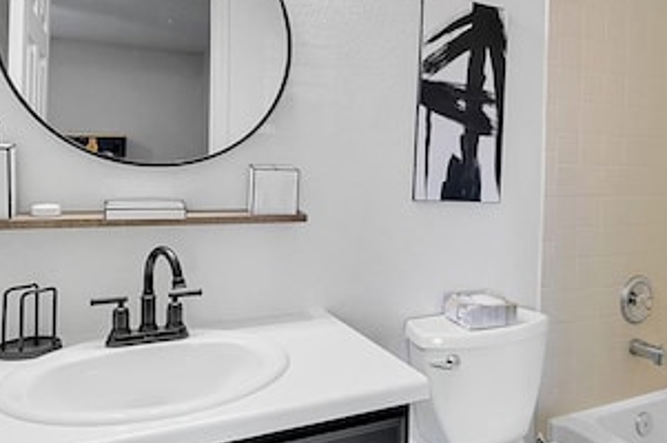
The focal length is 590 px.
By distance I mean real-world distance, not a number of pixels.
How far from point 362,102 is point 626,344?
139cm

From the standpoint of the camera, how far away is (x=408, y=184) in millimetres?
1811

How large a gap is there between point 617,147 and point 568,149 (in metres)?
0.24

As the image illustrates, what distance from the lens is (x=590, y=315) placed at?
6.84 ft

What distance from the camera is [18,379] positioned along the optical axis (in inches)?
49.9

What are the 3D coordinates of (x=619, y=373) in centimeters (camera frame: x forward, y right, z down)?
(215, 110, 58)

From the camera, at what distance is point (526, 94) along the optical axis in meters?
1.93

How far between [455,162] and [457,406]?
73 cm

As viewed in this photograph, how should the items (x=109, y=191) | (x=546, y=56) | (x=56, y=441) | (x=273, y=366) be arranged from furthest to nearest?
(x=546, y=56) → (x=109, y=191) → (x=273, y=366) → (x=56, y=441)

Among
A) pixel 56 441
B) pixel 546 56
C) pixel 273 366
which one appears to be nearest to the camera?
pixel 56 441

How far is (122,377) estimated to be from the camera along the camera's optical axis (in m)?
1.43

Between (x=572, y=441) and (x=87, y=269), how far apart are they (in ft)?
5.29

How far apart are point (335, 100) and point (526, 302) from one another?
0.97 m

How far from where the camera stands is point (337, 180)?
173 centimetres

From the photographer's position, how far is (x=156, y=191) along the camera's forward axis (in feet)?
5.15

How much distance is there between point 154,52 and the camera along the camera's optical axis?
155 centimetres

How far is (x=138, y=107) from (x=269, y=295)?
588mm

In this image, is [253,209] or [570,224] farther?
[570,224]

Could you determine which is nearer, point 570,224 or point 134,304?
point 134,304

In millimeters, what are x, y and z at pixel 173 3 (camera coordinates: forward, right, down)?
(1553, -391, -562)

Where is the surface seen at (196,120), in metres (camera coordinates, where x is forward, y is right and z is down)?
(1.58, -0.34, -0.27)

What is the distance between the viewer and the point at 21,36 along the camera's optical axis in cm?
145

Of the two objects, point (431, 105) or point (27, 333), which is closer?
point (27, 333)
